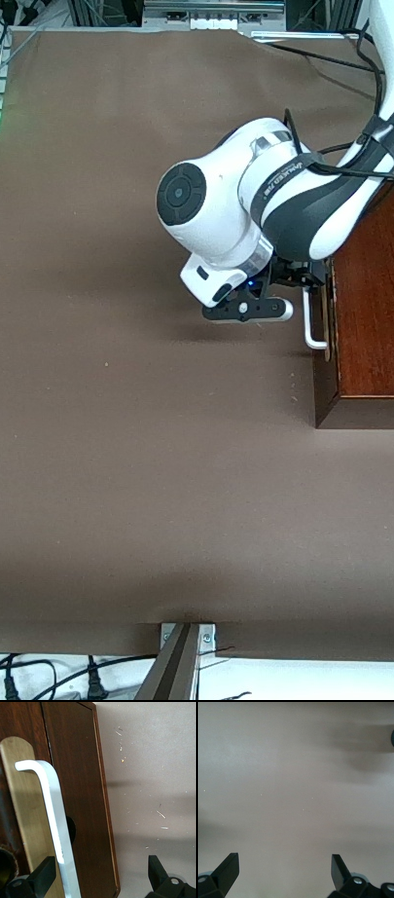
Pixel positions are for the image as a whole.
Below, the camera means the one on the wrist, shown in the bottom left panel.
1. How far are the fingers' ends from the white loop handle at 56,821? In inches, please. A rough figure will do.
About 3 inches.
